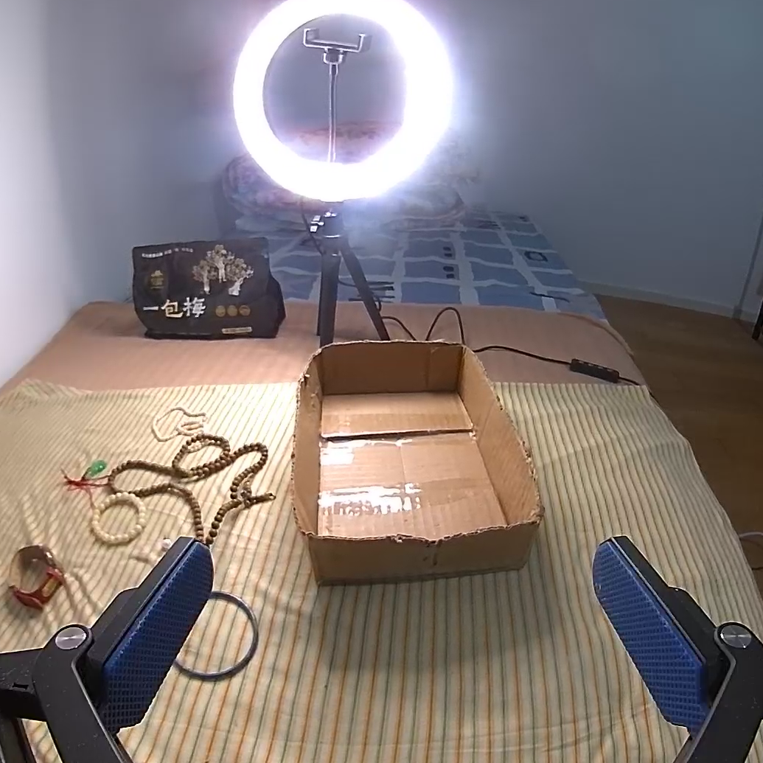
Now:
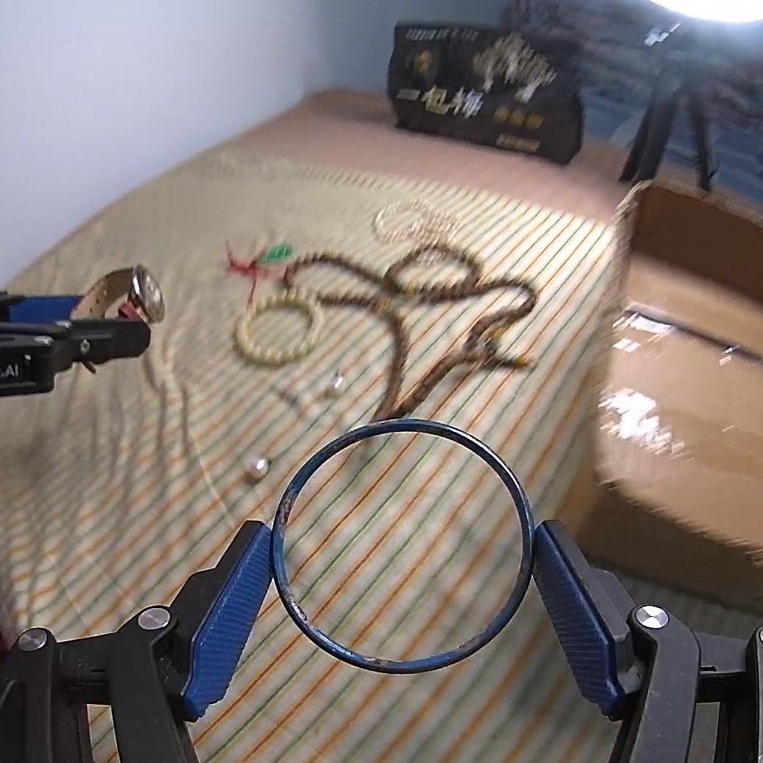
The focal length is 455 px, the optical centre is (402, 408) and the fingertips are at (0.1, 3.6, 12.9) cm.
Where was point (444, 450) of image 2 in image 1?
[238, 558]
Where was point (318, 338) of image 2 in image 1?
[145, 518]
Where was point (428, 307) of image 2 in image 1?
[204, 479]
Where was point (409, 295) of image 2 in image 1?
[190, 475]
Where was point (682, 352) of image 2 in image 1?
[368, 451]
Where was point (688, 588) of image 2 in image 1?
[390, 578]
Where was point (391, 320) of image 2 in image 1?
[184, 494]
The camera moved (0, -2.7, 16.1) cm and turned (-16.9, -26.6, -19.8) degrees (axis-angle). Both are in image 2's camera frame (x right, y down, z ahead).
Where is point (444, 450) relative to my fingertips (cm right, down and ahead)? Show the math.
In image 1: (238, 558)
Lens distortion: too large to triangulate
Depth ≈ 21.0 cm
Right of the camera = (x - centre x) * depth / focal length = (444 - 402) * 21.0 / 455 = 1.9 cm
Down from the camera = (y - centre y) * depth / focal length = (450 - 408) * 21.0 / 455 = 1.9 cm
Offset = (right, down, depth) - fingertips = (1.9, 1.9, 21.0) - (0.1, 3.6, 12.9) = (1.8, -1.7, 8.1) cm
Between the fingers? no
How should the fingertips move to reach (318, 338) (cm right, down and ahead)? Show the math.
In image 1: (145, 518)
Lens distortion: too large to triangulate
Depth ≈ 26.1 cm
Right of the camera ≈ -5.0 cm
Down from the camera ≈ -4.1 cm
Offset = (right, down, depth) - fingertips = (-5.0, -4.1, 26.1) - (0.1, 3.6, 12.9) = (-5.1, -7.7, 13.2) cm
Between the fingers? no
